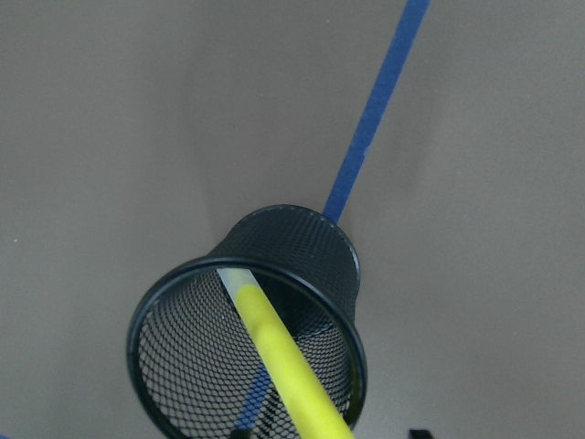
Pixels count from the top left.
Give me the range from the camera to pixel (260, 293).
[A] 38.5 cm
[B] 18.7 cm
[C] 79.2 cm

B

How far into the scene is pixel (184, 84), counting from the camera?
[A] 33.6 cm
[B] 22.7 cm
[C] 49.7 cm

B

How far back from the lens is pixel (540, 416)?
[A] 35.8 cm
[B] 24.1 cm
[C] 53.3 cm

B

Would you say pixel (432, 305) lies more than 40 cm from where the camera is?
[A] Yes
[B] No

B

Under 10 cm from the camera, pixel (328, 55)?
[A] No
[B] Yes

A

